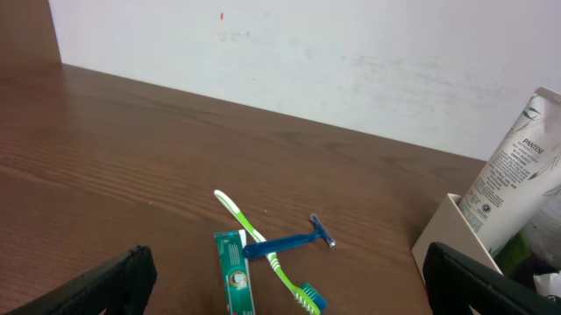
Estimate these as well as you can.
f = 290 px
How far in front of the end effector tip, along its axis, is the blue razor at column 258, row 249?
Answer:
about 14.7 cm
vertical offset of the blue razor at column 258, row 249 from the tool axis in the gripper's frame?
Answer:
down 13.8 cm
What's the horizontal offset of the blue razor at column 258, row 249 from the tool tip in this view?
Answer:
left 2.4 cm
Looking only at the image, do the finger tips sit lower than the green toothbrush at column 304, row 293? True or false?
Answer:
false
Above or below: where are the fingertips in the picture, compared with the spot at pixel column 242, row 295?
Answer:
above
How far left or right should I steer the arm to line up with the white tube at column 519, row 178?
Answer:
right 19.9 cm
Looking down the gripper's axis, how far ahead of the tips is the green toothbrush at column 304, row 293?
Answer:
about 11.2 cm
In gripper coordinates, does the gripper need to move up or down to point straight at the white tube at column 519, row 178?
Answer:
down
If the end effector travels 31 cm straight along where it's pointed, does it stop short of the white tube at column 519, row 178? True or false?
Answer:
false
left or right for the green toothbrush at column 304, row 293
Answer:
right
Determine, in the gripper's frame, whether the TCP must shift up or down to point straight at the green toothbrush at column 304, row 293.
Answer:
down
